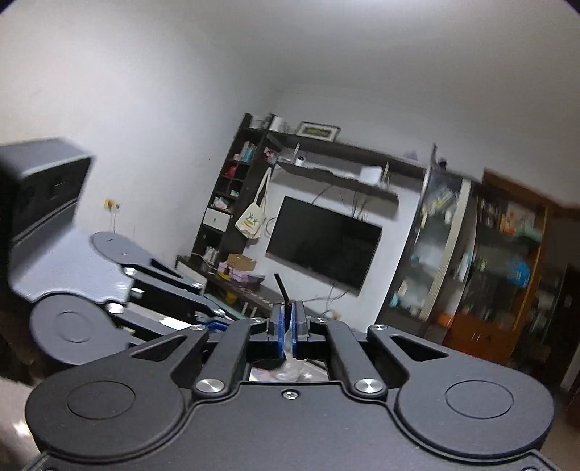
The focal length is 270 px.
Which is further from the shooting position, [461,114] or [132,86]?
[461,114]

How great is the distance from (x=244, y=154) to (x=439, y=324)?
8.186 feet

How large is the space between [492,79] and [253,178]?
2555 mm

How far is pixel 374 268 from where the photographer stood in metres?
2.378

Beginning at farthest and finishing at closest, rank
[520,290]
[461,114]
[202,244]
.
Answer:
[202,244], [461,114], [520,290]

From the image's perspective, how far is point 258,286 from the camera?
109.76 inches

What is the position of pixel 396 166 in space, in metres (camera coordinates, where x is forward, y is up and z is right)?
(2.200, 0.648, 0.944)

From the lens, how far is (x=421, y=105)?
7.475ft

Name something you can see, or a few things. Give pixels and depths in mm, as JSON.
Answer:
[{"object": "wall television", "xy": [323, 245], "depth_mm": 2584}]

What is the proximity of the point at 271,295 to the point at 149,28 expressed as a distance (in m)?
2.684

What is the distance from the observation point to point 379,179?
7.218 feet

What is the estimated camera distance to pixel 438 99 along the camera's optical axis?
7.069ft

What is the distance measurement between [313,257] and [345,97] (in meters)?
1.775

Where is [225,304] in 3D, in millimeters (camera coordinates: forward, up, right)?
(2606, -639, -641)

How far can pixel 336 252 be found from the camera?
252.6 cm

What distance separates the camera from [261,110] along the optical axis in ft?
9.745

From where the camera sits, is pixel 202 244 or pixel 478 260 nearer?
pixel 478 260

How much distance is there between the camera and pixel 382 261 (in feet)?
7.722
